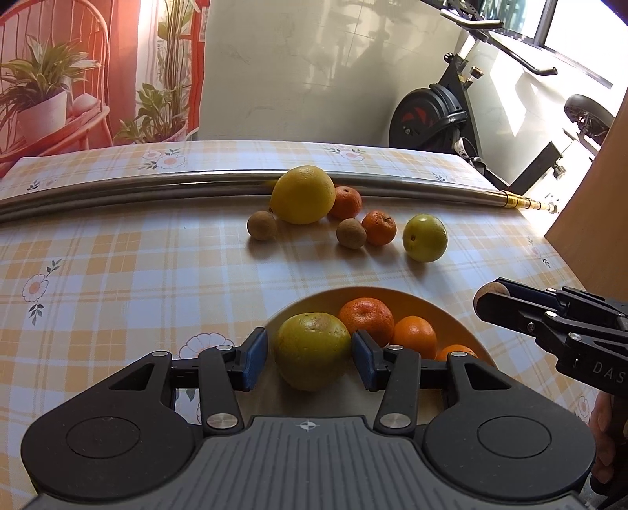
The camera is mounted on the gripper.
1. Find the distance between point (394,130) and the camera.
52.1 inches.
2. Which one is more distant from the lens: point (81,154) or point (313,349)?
Point (81,154).
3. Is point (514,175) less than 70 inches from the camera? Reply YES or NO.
YES.
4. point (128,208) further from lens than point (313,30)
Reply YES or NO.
NO.
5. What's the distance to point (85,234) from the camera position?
8.9 inches.
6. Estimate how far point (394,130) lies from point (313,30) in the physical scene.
25.1 inches.
